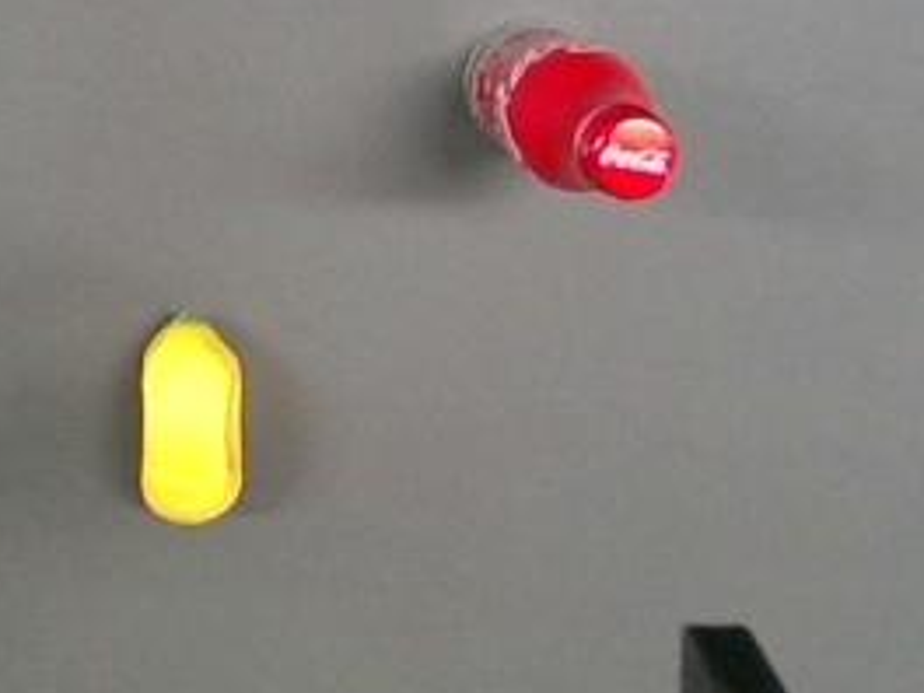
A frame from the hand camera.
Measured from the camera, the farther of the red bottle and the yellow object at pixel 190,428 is the yellow object.
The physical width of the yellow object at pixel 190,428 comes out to 4.1 cm.
